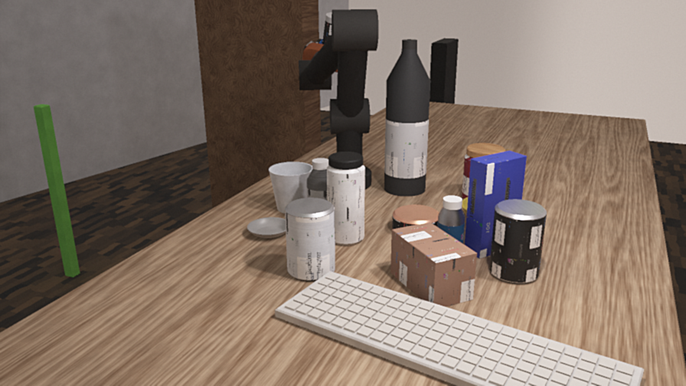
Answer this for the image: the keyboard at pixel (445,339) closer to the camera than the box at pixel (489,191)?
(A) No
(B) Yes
(B) Yes
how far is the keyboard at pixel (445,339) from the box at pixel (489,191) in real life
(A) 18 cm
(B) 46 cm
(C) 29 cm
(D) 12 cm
(C) 29 cm
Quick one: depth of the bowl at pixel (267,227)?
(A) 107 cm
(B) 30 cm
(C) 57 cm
(A) 107 cm
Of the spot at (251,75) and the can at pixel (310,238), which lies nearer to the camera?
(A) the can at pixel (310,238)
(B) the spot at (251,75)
(A) the can at pixel (310,238)
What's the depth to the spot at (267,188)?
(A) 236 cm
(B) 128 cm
(B) 128 cm
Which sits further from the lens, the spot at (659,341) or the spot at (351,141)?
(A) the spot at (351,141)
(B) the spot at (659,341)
(A) the spot at (351,141)
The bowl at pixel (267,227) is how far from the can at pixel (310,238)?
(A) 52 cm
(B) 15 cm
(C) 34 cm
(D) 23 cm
(D) 23 cm
